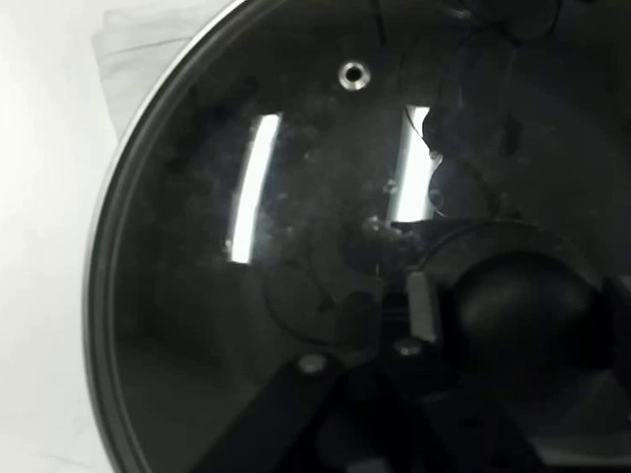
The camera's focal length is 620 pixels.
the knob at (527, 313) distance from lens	15.3 centimetres
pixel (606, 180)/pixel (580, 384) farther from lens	pixel (606, 180)
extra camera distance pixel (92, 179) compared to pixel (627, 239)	12.2 centimetres
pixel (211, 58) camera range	21.3 centimetres
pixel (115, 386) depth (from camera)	21.8 centimetres
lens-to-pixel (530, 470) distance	8.3 centimetres
